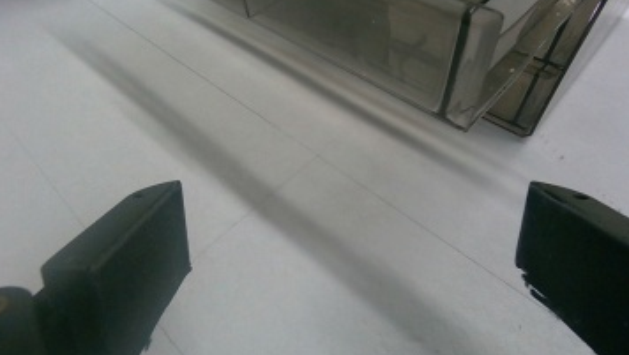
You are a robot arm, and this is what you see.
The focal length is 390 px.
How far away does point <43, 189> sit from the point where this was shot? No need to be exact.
Roughly 17 centimetres.
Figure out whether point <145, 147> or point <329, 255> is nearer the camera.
Point <329, 255>.
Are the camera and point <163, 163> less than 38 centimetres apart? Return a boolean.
True
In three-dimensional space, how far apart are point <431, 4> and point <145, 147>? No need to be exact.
Roughly 15 centimetres.
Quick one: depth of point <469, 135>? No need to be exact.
Roughly 18 centimetres.
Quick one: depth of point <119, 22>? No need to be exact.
Roughly 26 centimetres.
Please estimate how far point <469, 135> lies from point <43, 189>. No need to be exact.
Roughly 20 centimetres.
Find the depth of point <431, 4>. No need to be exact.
Roughly 8 centimetres.
